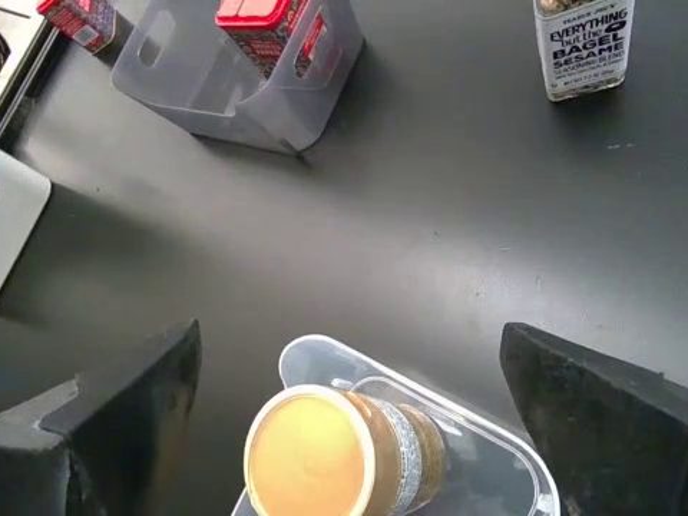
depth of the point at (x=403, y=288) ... 0.307 meters
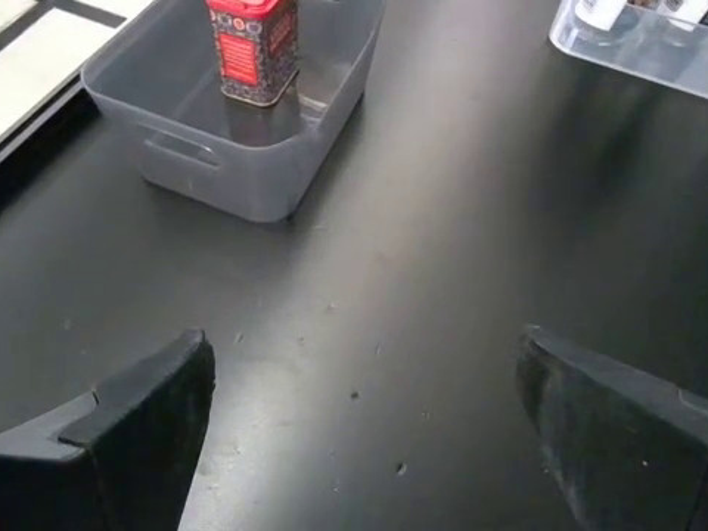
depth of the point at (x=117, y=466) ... 0.061 meters
